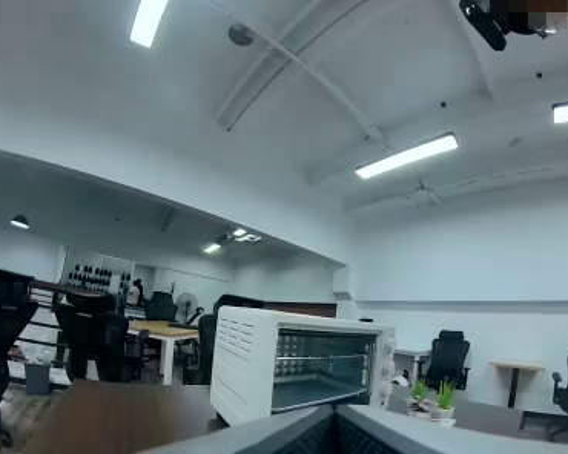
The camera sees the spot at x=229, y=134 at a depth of 3.2 m.
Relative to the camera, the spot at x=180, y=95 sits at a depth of 2.9 m.
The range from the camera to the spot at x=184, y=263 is 4.8 m.
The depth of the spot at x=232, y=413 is 0.4 m.
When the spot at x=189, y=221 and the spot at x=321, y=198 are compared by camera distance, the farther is the spot at x=189, y=221.
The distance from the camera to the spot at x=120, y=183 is 2.4 m.
